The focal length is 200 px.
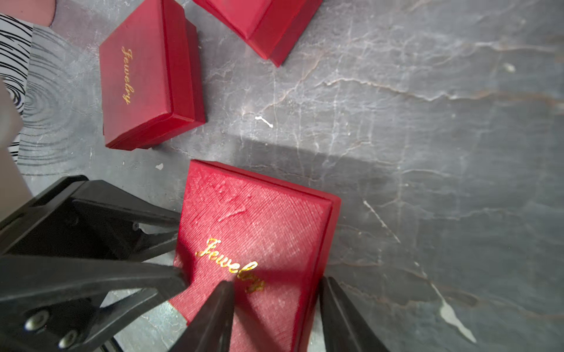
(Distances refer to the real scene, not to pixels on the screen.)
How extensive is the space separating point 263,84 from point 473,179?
0.121m

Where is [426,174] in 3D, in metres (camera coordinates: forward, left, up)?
(0.091, -0.070, 0.001)

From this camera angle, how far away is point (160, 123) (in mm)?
136

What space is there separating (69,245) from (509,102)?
23.3cm

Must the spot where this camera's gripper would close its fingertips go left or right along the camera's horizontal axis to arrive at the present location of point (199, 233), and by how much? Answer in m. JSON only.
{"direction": "left", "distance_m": 0.043}

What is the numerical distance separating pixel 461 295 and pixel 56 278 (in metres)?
0.176

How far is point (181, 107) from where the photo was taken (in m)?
0.133

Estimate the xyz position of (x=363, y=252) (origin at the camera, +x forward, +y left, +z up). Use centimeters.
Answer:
(10.3, -4.6, -3.8)

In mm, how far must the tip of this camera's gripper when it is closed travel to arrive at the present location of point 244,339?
27

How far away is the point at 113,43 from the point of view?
0.520 feet

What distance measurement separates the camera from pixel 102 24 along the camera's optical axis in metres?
0.246

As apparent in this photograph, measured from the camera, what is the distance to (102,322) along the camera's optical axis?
0.110 meters

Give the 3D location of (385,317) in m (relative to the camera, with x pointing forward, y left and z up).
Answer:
(0.097, -0.054, -0.066)

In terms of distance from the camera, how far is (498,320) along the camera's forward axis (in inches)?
3.12

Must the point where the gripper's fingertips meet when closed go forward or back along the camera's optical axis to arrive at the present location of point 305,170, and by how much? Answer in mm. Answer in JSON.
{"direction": "forward", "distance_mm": 23}

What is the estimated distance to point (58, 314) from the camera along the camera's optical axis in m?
0.100

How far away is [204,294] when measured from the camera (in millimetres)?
104

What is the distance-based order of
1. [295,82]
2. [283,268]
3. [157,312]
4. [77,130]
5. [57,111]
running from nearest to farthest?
[283,268], [295,82], [157,312], [77,130], [57,111]

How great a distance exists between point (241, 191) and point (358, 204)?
0.062 metres

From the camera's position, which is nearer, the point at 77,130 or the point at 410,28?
the point at 410,28

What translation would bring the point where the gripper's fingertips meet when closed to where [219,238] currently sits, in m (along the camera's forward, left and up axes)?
(0.006, 0.030, 0.020)

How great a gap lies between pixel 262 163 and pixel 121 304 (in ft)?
0.368

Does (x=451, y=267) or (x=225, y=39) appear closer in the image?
(x=451, y=267)

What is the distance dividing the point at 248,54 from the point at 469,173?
0.466ft

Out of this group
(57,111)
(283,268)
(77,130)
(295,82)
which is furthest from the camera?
(57,111)

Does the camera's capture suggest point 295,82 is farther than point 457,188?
Yes

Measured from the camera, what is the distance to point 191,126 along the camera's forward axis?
0.153 metres
